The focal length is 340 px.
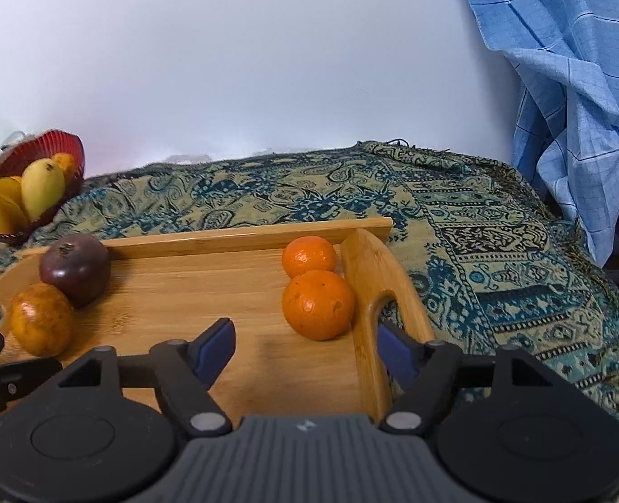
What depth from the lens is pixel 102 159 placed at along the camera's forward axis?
587 mm

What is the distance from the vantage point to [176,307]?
22.8cm

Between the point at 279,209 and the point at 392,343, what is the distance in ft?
0.824

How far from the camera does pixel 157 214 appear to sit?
363 millimetres

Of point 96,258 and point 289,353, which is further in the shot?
point 96,258

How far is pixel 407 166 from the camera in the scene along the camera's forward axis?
43.2 centimetres

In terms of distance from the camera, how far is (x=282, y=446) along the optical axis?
0.051 meters

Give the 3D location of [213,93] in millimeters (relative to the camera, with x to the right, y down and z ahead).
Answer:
(-167, -274, 524)

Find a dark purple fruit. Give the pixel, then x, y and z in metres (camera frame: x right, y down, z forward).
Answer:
[74,267], at (-0.182, 0.013, 0.214)

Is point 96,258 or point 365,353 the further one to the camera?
point 96,258

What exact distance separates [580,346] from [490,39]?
45.2cm

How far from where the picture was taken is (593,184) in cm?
31.3

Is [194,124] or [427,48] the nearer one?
[427,48]

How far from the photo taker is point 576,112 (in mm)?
311

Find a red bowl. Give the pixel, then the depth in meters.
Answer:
(70, 146), 0.426 meters

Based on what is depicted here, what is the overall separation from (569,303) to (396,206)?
0.198 m

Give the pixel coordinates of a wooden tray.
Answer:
[185, 285]

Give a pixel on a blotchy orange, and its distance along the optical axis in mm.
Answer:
(41, 319), 168 mm

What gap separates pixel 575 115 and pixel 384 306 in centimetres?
39.3

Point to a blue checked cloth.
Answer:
(582,91)

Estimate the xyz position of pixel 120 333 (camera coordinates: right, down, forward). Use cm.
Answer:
(-13.6, 6.0, 21.0)

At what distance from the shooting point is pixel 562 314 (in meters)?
0.206
